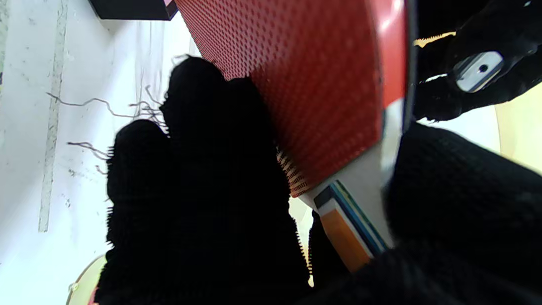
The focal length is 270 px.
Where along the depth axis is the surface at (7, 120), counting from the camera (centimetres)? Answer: The surface at (7, 120) sits about 19.6 cm away.
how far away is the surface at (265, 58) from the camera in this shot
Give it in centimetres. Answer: The camera is 8.5 cm from the surface at (265, 58).
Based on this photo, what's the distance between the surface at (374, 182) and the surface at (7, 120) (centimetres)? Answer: Roughly 25.3 cm.
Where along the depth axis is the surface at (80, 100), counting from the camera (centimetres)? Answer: The camera is 25.8 cm from the surface at (80, 100).
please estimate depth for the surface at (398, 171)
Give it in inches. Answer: Around 2.6 in.
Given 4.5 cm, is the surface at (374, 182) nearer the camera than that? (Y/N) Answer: N
